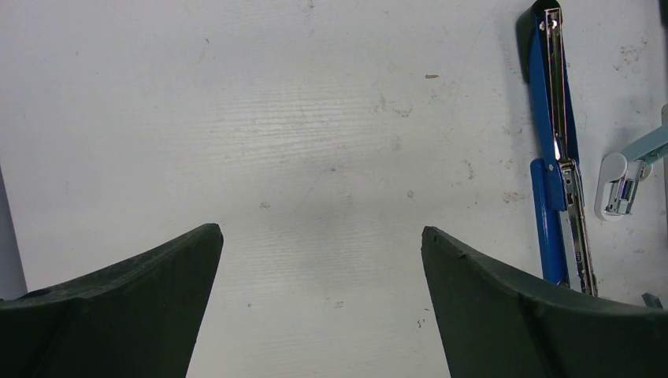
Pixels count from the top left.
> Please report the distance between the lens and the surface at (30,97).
around 29.6 centimeters
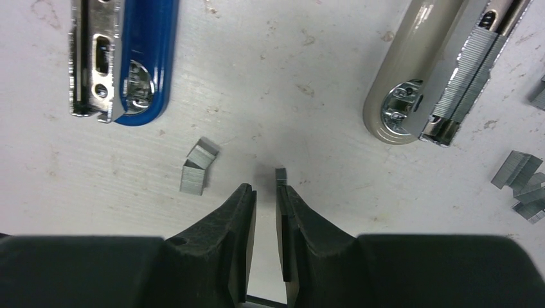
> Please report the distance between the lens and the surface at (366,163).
around 15.9 centimeters
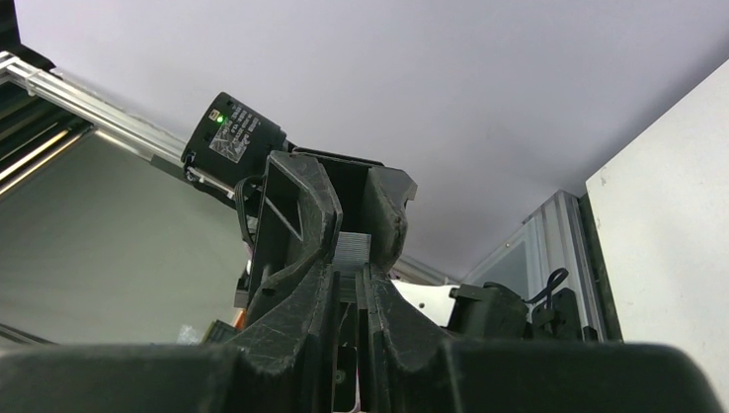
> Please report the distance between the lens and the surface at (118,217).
around 289.2 centimeters
